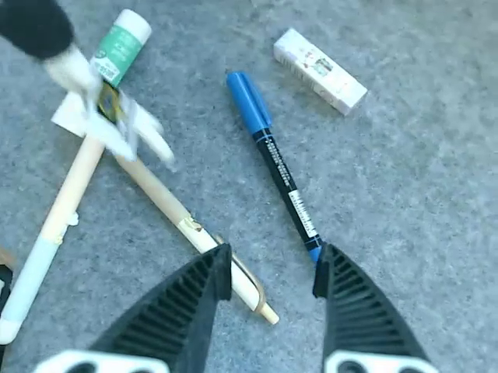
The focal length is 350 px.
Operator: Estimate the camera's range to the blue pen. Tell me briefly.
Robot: Looking through the camera, the blue pen is about 0.203 meters away.
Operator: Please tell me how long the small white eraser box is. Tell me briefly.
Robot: The real-world length of the small white eraser box comes to approximately 0.059 meters.
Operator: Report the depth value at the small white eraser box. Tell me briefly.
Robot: The camera is separated from the small white eraser box by 0.204 meters.
